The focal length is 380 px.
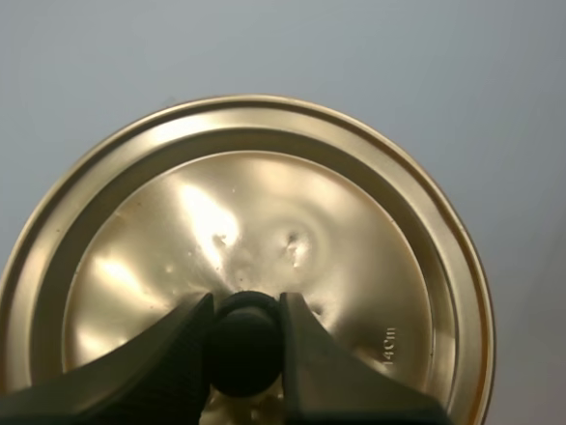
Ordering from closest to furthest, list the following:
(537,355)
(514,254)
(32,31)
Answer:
(32,31), (514,254), (537,355)

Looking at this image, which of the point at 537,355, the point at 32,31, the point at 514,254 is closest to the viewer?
the point at 32,31

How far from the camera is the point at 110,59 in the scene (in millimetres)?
306

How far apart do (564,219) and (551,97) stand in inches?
5.06

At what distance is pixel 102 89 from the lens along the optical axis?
1.015 ft

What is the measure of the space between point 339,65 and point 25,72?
10.06 inches

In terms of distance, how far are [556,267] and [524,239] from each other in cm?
6.0

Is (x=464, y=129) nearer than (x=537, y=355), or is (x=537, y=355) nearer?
(x=464, y=129)

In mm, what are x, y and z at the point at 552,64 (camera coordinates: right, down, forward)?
(238, -131, 326)

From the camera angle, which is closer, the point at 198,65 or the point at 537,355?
the point at 198,65

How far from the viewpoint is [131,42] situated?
0.305 m

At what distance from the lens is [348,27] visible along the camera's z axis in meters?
0.308

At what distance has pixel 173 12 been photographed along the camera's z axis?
30.2 cm

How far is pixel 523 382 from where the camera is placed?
437 millimetres

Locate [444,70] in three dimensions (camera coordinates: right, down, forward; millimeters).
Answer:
(137, -120, 316)

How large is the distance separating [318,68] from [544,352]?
1.351 ft

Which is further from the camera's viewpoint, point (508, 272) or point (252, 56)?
point (508, 272)

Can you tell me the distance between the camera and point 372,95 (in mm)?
317

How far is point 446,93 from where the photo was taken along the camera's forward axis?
1.047 feet

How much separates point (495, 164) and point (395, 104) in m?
0.114

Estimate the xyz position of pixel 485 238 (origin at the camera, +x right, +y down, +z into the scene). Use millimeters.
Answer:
(200, 25, 366)

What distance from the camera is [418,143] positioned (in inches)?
12.79

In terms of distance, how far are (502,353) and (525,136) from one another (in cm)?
24.2
